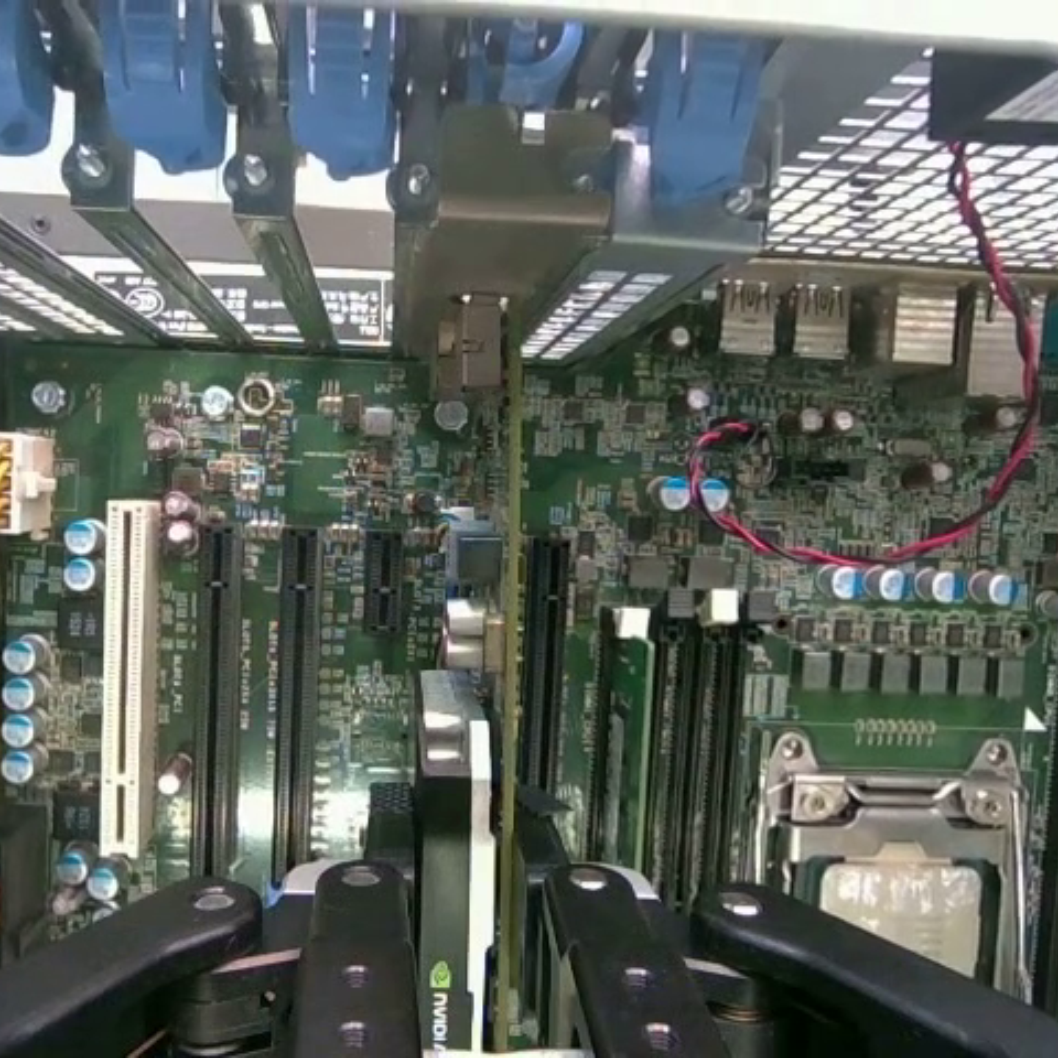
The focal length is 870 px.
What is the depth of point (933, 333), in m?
0.19
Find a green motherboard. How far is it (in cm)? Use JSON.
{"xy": [600, 461], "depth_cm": 22.1}
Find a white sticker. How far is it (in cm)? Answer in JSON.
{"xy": [347, 234], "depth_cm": 12.2}
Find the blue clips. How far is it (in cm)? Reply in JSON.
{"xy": [168, 80], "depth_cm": 9.3}
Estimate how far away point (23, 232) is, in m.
0.12
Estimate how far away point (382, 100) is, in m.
0.10
